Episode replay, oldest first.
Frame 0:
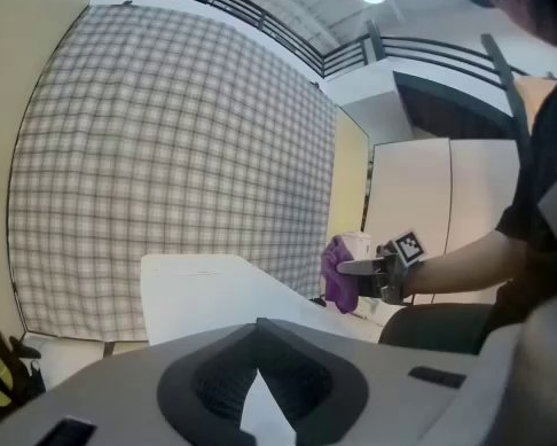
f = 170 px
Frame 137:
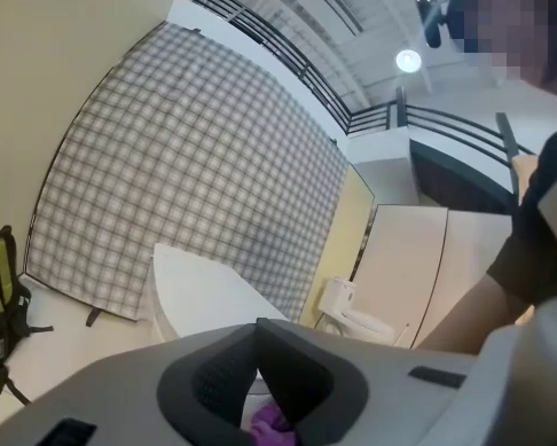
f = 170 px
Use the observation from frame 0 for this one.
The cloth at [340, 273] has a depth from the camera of 14 inches.
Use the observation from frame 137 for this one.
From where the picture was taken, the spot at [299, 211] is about 52 inches away.
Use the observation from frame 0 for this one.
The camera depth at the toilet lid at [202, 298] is 14 inches.
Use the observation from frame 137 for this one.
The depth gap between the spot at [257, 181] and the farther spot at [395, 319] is 18 inches.
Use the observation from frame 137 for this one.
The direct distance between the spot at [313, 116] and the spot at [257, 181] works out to 33 inches.
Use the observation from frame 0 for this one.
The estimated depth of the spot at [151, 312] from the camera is 10 inches.
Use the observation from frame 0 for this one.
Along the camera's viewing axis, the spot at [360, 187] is 74 inches out.
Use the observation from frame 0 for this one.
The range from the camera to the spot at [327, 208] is 56 inches.
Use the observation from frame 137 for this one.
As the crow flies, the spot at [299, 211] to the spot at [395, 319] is 61 inches.
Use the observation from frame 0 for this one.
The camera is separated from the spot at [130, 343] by 20 inches.
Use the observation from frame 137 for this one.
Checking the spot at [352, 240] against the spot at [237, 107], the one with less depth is the spot at [237, 107].
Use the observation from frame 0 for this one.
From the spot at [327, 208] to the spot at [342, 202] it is 10 inches.
